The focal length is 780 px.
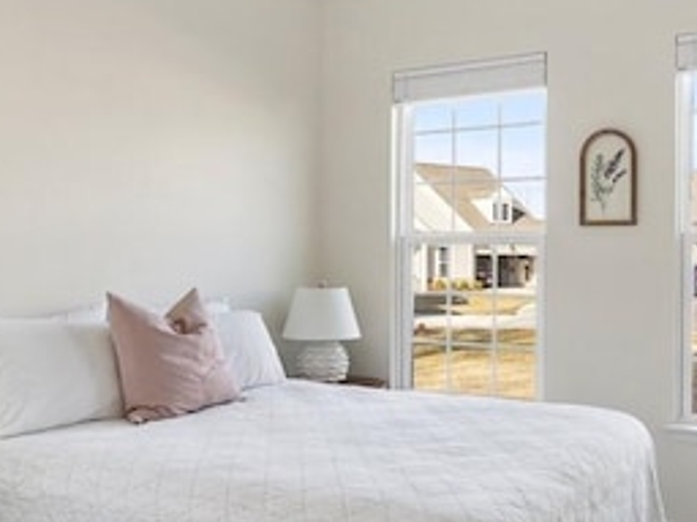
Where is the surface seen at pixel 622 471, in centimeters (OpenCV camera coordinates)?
(85, 65, 227)

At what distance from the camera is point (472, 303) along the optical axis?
163 inches

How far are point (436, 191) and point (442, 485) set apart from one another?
2647 mm

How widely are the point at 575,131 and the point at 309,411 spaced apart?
193cm

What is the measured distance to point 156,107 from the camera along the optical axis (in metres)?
3.64

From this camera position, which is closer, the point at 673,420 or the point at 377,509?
the point at 377,509

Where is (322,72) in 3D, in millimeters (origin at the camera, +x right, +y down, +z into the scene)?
(-113, -1079, 4610)

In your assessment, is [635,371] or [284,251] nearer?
[635,371]

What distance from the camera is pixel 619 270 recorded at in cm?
357

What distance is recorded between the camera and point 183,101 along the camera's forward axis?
3.77m

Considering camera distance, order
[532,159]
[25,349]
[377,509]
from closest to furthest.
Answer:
[377,509], [25,349], [532,159]

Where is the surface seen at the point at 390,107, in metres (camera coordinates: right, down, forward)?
(0.26, -0.84, 4.35)

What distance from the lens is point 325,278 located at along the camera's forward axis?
15.0ft

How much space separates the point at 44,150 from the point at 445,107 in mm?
2046

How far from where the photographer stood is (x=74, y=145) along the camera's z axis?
3.30 m

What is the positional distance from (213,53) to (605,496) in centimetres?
281

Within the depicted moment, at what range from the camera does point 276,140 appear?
4.29 meters

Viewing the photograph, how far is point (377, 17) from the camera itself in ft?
14.4

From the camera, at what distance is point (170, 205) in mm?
3684

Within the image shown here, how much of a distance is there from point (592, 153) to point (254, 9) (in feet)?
6.16

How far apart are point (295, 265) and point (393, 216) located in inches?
24.1

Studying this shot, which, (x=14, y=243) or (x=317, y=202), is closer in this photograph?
(x=14, y=243)

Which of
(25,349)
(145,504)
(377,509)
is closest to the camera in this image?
(377,509)
